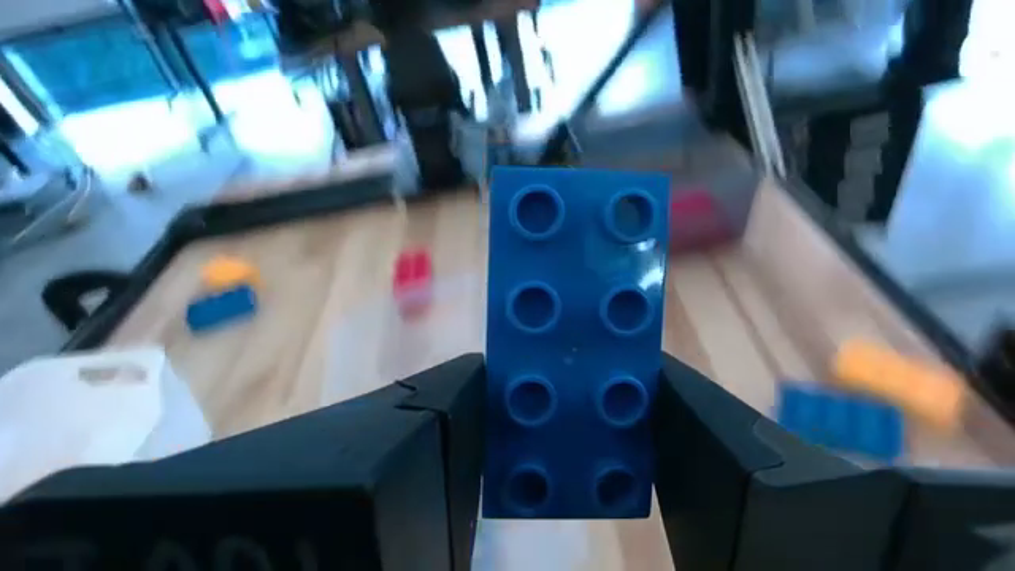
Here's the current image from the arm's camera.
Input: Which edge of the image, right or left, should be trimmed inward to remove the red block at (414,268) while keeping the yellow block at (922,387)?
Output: left
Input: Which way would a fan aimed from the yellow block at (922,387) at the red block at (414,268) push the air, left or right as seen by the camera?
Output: left
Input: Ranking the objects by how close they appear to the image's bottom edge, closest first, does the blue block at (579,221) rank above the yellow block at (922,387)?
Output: no
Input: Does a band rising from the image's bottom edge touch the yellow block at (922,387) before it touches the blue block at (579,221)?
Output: yes
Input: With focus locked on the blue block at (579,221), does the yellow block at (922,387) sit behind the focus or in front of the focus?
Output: behind the focus
